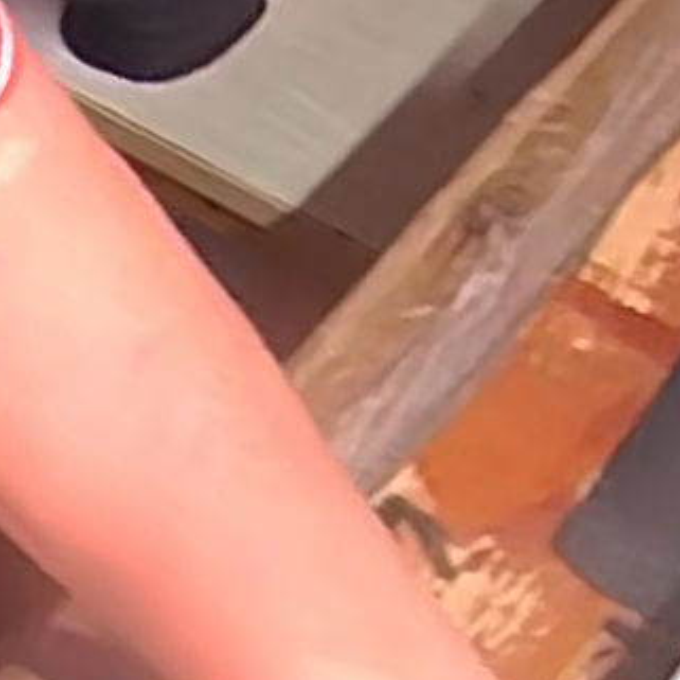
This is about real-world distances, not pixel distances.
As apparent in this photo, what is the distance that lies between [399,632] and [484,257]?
0.592ft

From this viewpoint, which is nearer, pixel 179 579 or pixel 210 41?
pixel 179 579

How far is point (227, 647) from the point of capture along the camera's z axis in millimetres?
318

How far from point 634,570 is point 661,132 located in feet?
0.54

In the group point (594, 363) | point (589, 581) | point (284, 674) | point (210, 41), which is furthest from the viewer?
point (210, 41)

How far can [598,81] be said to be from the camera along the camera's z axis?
0.52 meters

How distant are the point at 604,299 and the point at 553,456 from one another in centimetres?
6.2

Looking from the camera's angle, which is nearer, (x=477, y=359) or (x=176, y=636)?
(x=176, y=636)

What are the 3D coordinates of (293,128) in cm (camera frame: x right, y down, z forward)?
(-2.3, -10.3, 77.9)

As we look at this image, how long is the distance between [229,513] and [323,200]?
44.2 cm

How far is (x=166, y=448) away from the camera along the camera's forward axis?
32.7cm

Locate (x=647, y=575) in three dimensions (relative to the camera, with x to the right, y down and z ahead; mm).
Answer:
(85, 65, 450)

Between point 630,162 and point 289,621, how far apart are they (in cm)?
26.2

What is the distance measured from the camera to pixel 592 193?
0.51 m

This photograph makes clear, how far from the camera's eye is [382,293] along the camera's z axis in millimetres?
476

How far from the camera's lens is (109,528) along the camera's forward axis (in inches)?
13.10

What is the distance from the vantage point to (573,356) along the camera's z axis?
496 mm

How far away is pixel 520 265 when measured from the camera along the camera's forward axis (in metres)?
0.49

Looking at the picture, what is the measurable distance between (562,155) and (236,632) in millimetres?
239

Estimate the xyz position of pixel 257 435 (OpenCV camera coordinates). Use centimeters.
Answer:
(-1.7, 2.0, 34.0)

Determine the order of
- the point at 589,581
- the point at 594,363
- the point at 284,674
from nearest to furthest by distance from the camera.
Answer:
1. the point at 284,674
2. the point at 589,581
3. the point at 594,363

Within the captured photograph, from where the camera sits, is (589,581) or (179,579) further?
(589,581)

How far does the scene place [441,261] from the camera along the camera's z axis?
0.48 m
